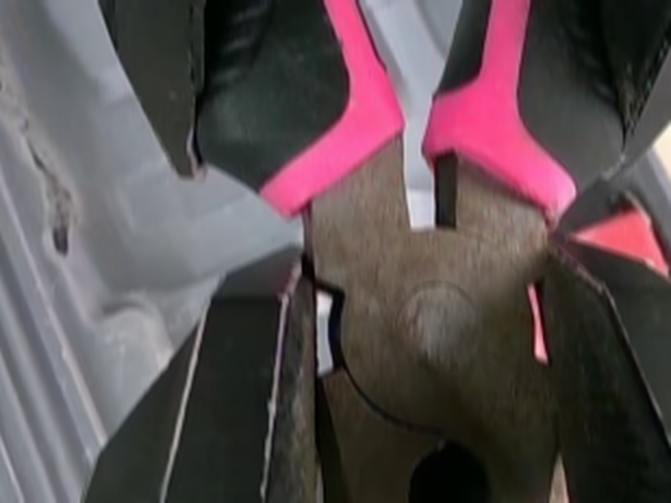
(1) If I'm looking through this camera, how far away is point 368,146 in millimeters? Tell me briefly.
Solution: Close to 90 millimeters.
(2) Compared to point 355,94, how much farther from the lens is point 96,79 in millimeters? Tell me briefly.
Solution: 86 millimeters behind.
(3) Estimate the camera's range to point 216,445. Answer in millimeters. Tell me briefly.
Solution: Looks like 63 millimeters.
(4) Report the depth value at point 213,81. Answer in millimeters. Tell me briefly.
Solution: Approximately 89 millimeters.
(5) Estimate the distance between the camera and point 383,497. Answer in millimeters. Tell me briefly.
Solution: Estimated at 88 millimeters.
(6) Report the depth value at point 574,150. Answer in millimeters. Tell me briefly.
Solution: Around 92 millimeters.
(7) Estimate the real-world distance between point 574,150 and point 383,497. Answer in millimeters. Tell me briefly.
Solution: roughly 42 millimeters
